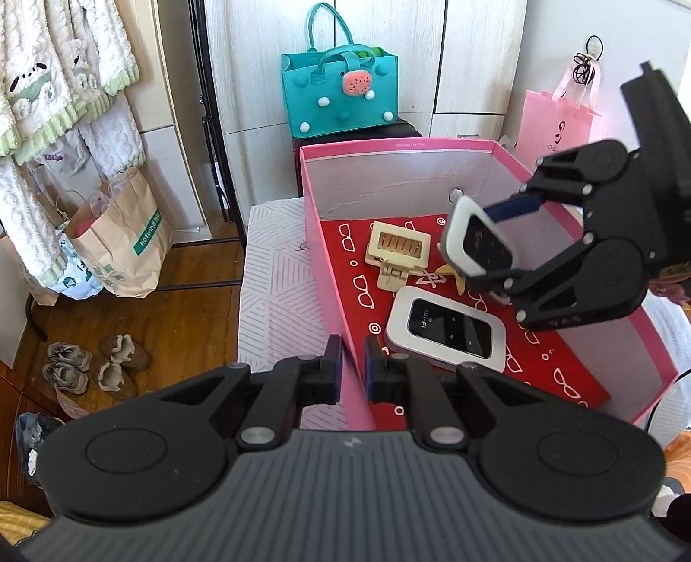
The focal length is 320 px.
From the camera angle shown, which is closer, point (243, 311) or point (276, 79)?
point (243, 311)

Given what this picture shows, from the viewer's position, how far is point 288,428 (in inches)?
2.48

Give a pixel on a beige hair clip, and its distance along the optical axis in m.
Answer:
(396,252), 0.271 m

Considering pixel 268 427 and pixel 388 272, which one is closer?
pixel 268 427

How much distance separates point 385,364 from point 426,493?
69mm

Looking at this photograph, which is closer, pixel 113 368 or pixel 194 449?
pixel 194 449

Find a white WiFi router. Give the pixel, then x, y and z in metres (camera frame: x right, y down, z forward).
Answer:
[445, 329], at (0.073, 0.047, 0.233)

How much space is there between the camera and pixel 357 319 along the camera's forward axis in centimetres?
24.3

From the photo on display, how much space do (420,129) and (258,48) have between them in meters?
0.624

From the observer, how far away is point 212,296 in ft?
3.608

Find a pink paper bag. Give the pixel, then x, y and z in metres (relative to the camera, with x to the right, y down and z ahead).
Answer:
(556, 123), at (0.649, -0.446, 0.778)

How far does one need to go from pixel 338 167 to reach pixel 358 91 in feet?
1.787

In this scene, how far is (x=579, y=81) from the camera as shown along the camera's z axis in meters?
0.654

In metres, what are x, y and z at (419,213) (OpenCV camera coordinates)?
(0.078, -0.058, 0.344)

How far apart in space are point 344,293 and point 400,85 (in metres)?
0.914

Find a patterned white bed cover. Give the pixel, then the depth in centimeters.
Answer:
[276, 286], 29.7 centimeters

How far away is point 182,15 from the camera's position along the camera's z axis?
73.2cm

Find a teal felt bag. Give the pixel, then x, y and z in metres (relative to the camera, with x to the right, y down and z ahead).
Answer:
(340,93), at (-0.018, -0.427, 0.717)

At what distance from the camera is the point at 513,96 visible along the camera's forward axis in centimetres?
102.1

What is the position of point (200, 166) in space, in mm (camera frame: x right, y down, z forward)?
(-564, -385, 1104)

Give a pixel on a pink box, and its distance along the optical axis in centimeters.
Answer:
[398, 147], 29.0 centimeters

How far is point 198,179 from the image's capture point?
1109mm

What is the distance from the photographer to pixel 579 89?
26.28 inches
